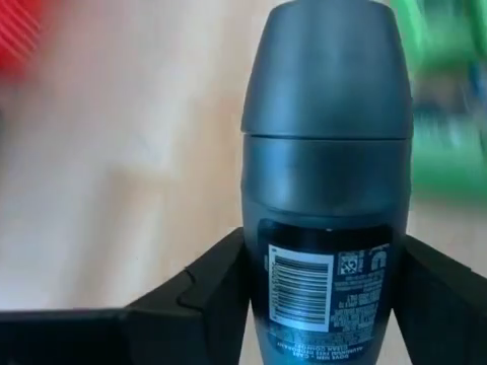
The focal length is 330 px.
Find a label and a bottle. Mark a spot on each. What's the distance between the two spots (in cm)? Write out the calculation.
Label: pixel (326, 287), depth ≈ 7.6 cm
Bottle: pixel (328, 121), depth ≈ 6.9 cm
Difference across the image ≈ 3.7 cm
Depth difference = 7.6 - 6.9 = 0.7 cm
Distance = √(difference across the image² + depth difference²) = √(3.7² + 0.7²) = 3.8 cm
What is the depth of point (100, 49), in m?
0.210
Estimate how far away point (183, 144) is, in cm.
19.0
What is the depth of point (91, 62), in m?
0.207
